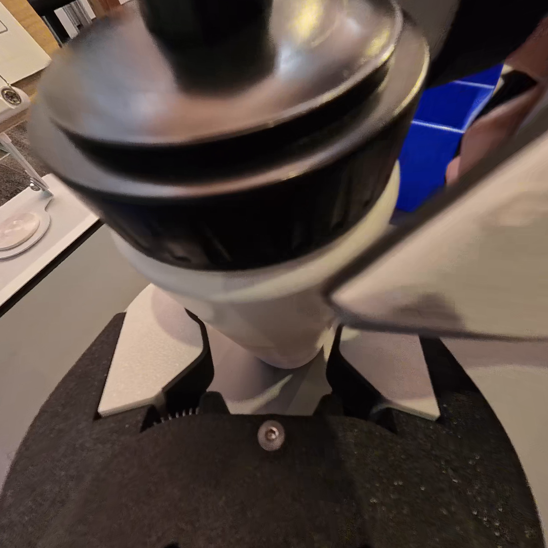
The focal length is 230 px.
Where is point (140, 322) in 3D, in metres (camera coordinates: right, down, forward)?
(-0.047, 0.017, 0.082)

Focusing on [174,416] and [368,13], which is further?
[174,416]

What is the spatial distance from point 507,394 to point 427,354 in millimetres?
183

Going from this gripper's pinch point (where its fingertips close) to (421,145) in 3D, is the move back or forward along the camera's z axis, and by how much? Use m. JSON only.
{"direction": "forward", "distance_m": 0.059}

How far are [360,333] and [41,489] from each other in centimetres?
8.5

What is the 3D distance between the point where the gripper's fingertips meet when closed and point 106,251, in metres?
0.254

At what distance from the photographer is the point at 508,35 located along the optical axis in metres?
0.068

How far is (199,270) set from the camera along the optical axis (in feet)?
0.150

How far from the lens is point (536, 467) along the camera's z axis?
0.158 meters

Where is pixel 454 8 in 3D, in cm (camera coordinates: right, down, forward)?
(4.9, -7.3, 6.3)

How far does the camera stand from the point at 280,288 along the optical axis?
0.043 metres

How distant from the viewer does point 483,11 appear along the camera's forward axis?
2.50 inches

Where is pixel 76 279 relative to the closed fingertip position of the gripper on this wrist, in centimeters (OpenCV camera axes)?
(-23.3, 1.4, 12.7)

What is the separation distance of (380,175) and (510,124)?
0.292 ft

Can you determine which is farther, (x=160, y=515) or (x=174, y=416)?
(x=174, y=416)

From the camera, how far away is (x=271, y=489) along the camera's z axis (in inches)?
1.65

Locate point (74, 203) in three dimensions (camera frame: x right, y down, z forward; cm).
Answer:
(-28.9, -10.2, 33.3)

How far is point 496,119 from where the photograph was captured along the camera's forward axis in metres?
0.087

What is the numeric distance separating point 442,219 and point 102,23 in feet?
0.213

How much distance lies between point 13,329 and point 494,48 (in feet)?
1.352

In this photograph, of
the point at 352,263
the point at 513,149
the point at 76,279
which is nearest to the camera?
the point at 513,149

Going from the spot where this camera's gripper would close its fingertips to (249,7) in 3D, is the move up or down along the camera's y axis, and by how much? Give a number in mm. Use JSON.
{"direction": "up", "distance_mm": 29}

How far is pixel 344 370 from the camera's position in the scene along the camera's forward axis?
0.226 feet

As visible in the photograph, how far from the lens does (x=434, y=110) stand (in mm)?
327

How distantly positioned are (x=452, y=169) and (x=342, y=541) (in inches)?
5.46

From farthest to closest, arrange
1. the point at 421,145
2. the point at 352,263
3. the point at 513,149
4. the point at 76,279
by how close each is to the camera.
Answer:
the point at 76,279 > the point at 421,145 > the point at 352,263 > the point at 513,149

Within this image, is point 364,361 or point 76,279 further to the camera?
point 76,279
